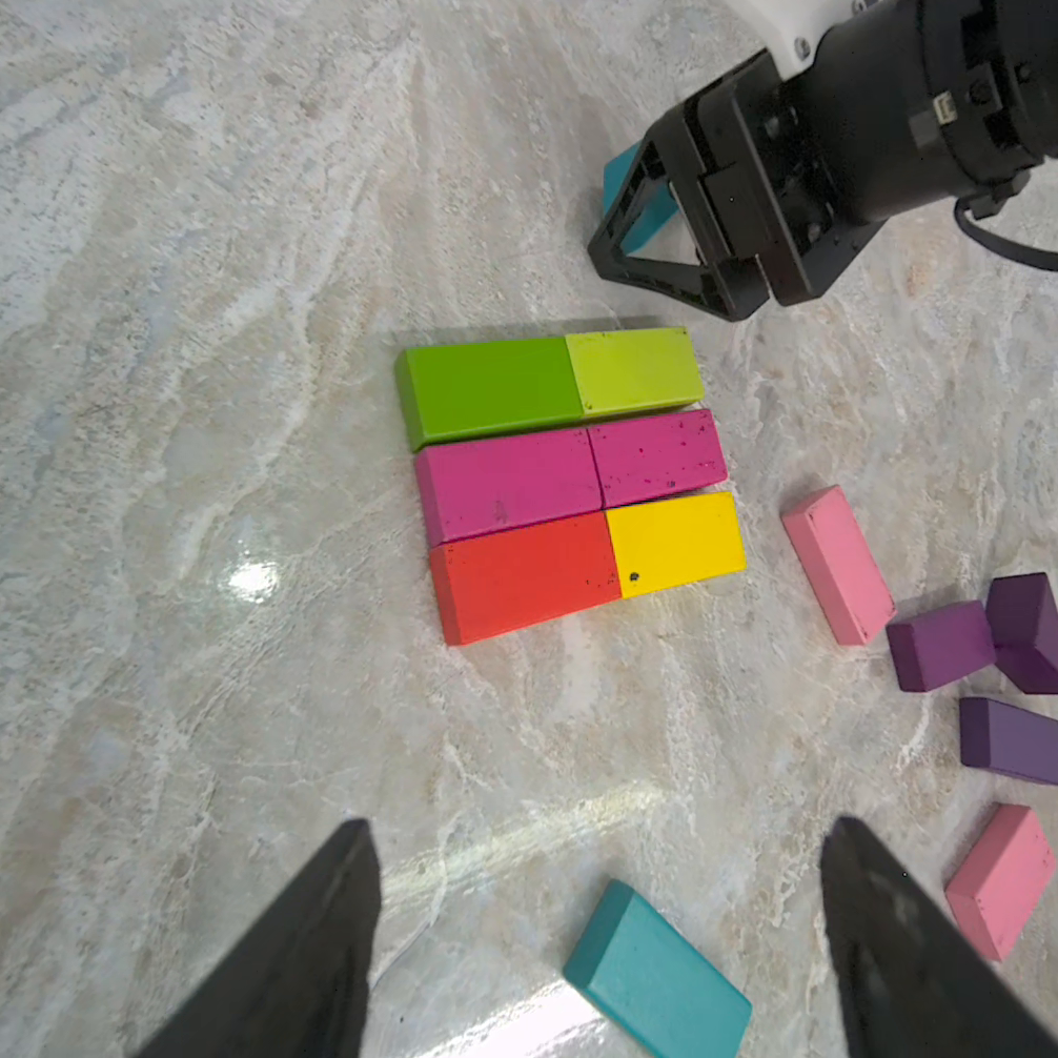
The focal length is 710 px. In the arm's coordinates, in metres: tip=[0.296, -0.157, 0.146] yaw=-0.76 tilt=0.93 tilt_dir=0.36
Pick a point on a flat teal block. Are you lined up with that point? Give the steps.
Flat teal block: pixel (653, 976)
Spot straight below the gripper: (373, 771)
Gap right in the picture ≈ 0.087 m
Gap up in the picture ≈ -0.057 m
Picture right, in the arm's axes = (cos(yaw), sin(yaw)) = (cos(-0.76), sin(-0.76)) = (0.725, -0.689)
Picture up, in the arm's axes = (-sin(yaw), cos(yaw)) = (0.689, 0.725)
Move = gap right * picture right + gap up * picture up = 0.087 * (0.725, -0.689) + (-0.057) * (0.689, 0.725) = (0.024, -0.101) m
Target = tip + move = (0.296, -0.157) + (0.024, -0.101) = (0.320, -0.258) m
Distance to move = sqrt(0.024^2 + (-0.101)^2) = 0.104 m
Lined up (within 0.02 m)? 0.104 >= 0.02, so no
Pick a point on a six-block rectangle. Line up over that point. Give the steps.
Six-block rectangle: pixel (572, 479)
Spot straight below the gripper: (373, 771)
Gap right in the picture ≈ 0.055 m
Gap up in the picture ≈ 0.087 m
Picture right, in the arm's axes = (cos(yaw), sin(yaw)) = (cos(-0.76), sin(-0.76)) = (0.725, -0.689)
Picture up, in the arm's axes = (-sin(yaw), cos(yaw)) = (0.689, 0.725)
Move = gap right * picture right + gap up * picture up = 0.055 * (0.725, -0.689) + 0.087 * (0.689, 0.725) = (0.100, 0.025) m
Target = tip + move = (0.296, -0.157) + (0.100, 0.025) = (0.396, -0.132) m
Distance to move = sqrt(0.100^2 + 0.025^2) = 0.103 m
Lined up to begin with (within 0.02 m)? 0.103 >= 0.02, so no
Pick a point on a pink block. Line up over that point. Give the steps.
Pink block: pixel (837, 563)
Spot straight below the gripper: (373, 771)
Gap right in the picture ≈ 0.185 m
Gap up in the picture ≈ 0.071 m
Picture right, in the arm's axes = (cos(yaw), sin(yaw)) = (cos(-0.76), sin(-0.76)) = (0.725, -0.689)
Picture up, in the arm's axes = (-sin(yaw), cos(yaw)) = (0.689, 0.725)
Move = gap right * picture right + gap up * picture up = 0.185 * (0.725, -0.689) + 0.071 * (0.689, 0.725) = (0.183, -0.076) m
Target = tip + move = (0.296, -0.157) + (0.183, -0.076) = (0.479, -0.233) m
Distance to move = sqrt(0.183^2 + (-0.076)^2) = 0.198 m
Lined up to begin with (within 0.02 m)? 0.198 >= 0.02, so no
